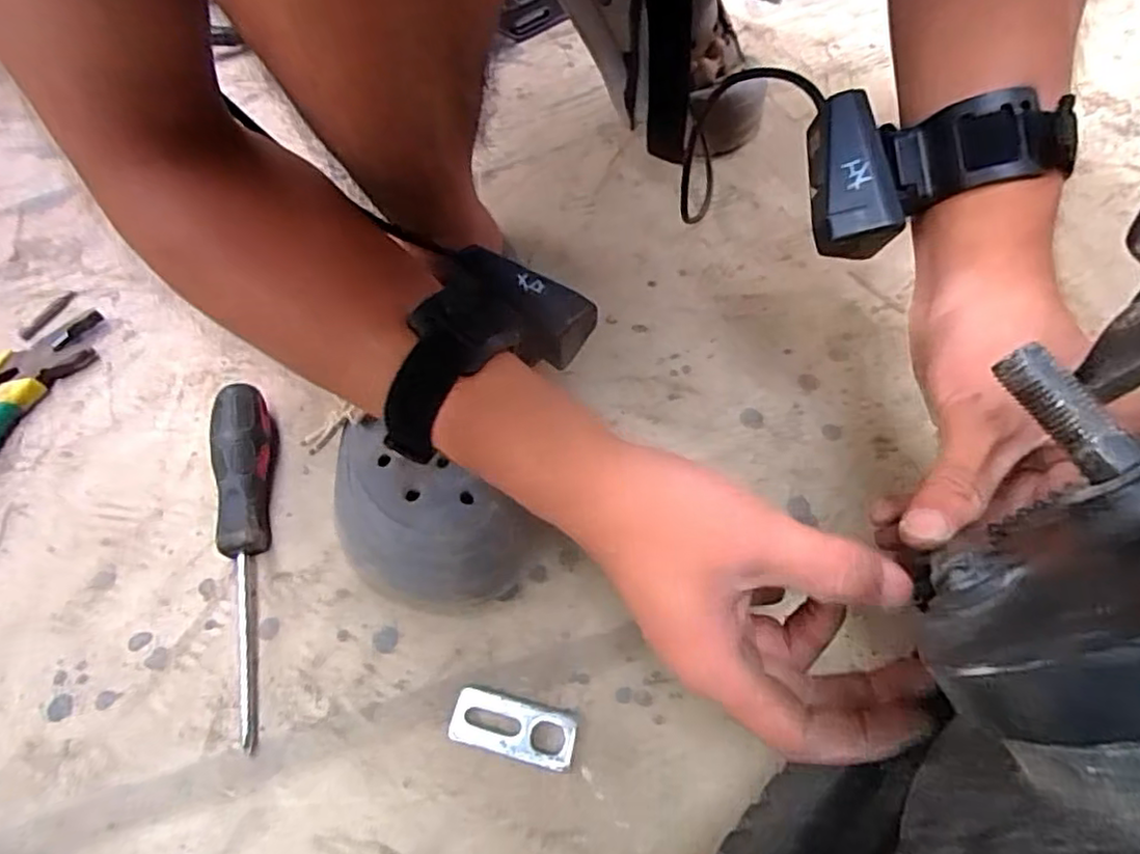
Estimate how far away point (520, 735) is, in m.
0.318
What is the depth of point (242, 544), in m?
0.361
